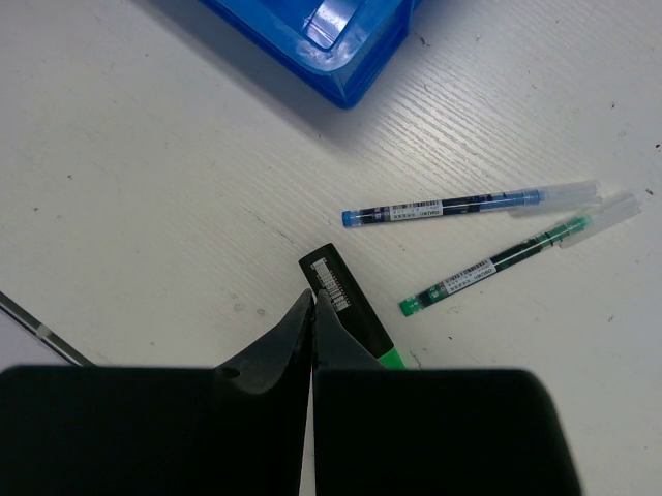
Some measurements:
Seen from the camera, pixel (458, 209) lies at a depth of 22.8 cm.
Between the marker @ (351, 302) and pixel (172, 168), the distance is 14.1 cm.
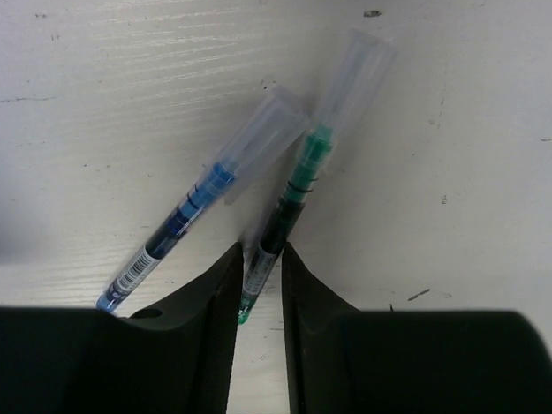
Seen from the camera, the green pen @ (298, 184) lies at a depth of 12.4 cm.
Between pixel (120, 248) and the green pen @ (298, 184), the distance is 8.5 cm.
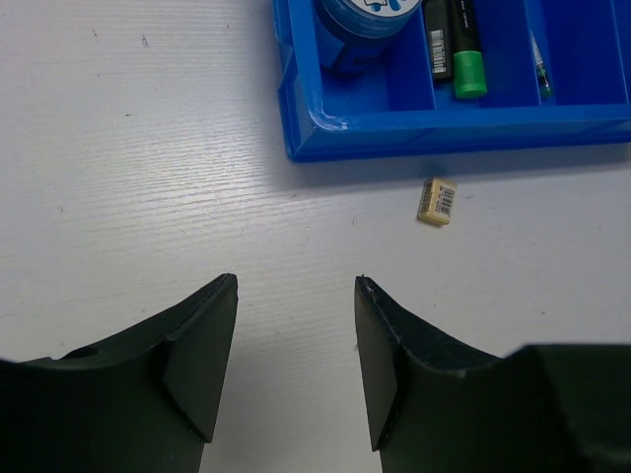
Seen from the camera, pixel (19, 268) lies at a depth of 23.5 cm.
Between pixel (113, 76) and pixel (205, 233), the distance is 12.0 cm.
